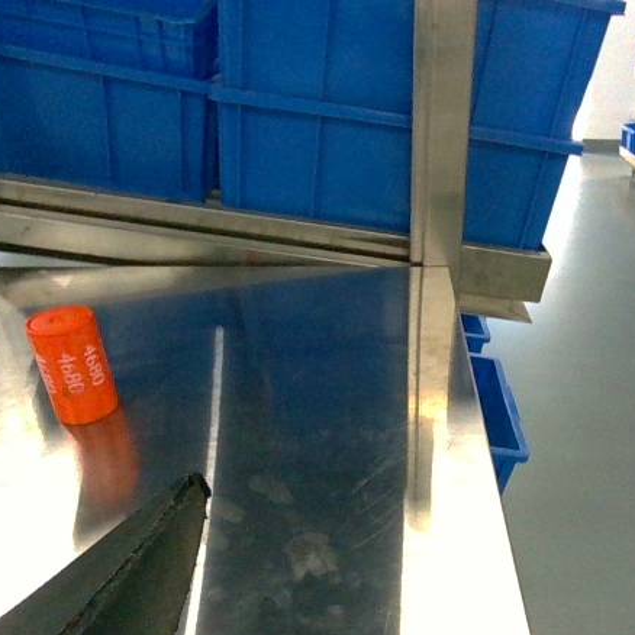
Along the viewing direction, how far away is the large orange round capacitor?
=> approx. 42.2 centimetres
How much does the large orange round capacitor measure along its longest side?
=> approx. 9.2 centimetres
